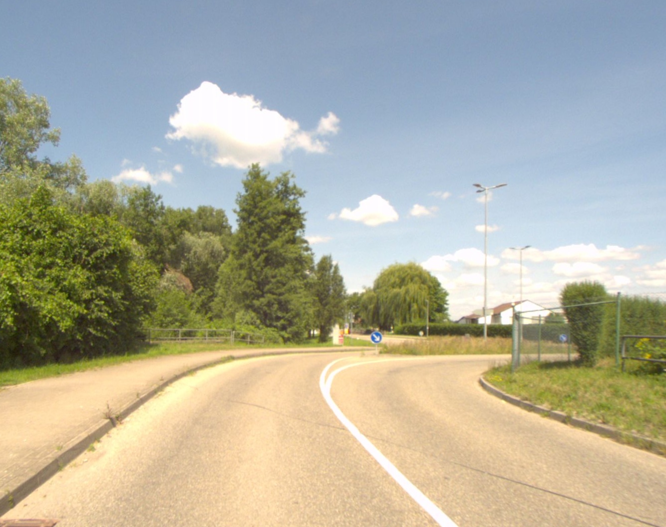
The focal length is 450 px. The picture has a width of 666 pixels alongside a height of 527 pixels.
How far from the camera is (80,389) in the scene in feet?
30.8

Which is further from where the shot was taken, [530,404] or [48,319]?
[48,319]

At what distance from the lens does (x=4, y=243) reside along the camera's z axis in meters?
12.8

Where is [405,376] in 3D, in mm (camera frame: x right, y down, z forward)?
(2215, 3670, 14797)

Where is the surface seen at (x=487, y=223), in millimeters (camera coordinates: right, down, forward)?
(9090, -2207, 30433)

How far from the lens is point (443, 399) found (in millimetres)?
10312

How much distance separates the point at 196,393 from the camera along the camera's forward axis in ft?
34.2

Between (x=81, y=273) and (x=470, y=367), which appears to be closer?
(x=81, y=273)

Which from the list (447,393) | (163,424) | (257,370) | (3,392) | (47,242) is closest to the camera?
(163,424)

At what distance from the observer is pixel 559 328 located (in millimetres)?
56571

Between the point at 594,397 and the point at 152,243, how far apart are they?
153ft

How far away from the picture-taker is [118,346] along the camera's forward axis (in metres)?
18.8

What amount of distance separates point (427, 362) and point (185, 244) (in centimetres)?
4011

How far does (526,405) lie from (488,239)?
2238cm

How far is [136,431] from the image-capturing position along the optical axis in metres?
6.63

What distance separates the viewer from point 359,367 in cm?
1678

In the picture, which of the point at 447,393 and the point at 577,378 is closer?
the point at 447,393

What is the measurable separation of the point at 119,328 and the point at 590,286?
17703 millimetres

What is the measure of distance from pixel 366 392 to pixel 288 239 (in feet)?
97.5

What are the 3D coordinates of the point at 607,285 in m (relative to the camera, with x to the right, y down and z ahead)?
(7.41, 0.73, 13.96)

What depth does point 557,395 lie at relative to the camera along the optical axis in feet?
32.9

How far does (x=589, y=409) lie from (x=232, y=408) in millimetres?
6475

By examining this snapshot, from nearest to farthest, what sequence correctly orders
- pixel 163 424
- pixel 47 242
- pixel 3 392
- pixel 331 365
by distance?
pixel 163 424
pixel 3 392
pixel 47 242
pixel 331 365
